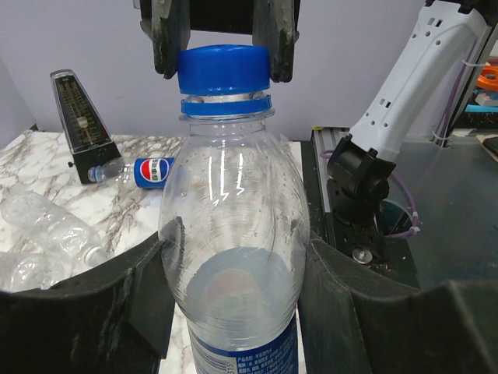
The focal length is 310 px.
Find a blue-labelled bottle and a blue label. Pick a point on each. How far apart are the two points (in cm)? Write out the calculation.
Blue-labelled bottle: pixel (234, 221), depth ≈ 9.6 cm
Blue label: pixel (151, 171), depth ≈ 56.1 cm
Gap across the image ≈ 18.4 cm
Depth gap = 56.1 - 9.6 = 46.5 cm
Straight-line distance = √(gap across the image² + depth gap²) = √(18.4² + 46.5²) = 50.0 cm
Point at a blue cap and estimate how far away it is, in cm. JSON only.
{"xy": [212, 70], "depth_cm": 8.6}
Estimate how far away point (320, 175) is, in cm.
63.4
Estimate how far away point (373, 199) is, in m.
0.446
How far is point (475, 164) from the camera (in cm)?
64.9
